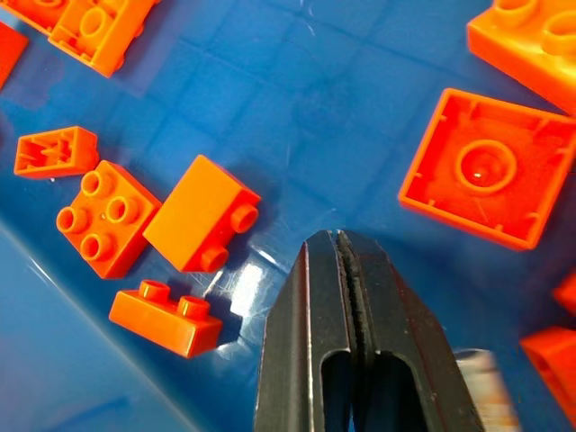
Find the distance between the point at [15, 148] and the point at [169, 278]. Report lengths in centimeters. Around 11.3 cm.
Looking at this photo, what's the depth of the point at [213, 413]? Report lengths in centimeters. The camera is 11.5 cm from the point at [213, 413].
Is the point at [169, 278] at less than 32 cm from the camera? yes
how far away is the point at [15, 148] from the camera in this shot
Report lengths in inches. 6.8 in or so.
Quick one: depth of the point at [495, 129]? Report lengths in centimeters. I'd estimate 9.6 cm.
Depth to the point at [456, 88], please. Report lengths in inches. Roughly 4.3 in from the viewpoint.
